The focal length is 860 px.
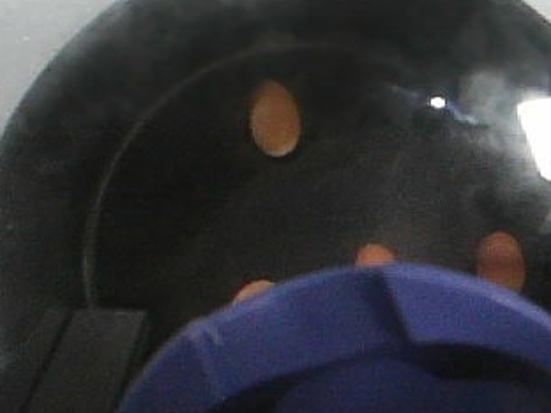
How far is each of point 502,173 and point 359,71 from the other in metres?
0.06

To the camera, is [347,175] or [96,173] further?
[347,175]

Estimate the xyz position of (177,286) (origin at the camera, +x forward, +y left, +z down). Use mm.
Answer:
(286, 31, 26)

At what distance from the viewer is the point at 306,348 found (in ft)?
0.28

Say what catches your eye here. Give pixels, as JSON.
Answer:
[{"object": "ham", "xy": [276, 120]}]

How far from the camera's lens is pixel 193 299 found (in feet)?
0.94

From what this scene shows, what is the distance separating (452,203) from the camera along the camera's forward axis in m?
0.28

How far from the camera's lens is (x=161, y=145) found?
28.2 cm

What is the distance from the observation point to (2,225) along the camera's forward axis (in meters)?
0.23

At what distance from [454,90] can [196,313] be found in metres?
0.11

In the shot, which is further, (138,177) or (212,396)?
(138,177)

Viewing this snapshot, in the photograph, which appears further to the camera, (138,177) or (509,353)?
(138,177)

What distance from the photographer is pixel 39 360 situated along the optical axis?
3.92 inches

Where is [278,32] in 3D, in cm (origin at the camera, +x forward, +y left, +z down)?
(27.6, -0.1, -5.6)

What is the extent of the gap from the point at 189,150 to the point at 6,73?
6.4 cm

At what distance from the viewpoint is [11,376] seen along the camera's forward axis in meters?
0.10

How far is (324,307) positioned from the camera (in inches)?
3.34

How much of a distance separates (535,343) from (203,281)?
20.8cm
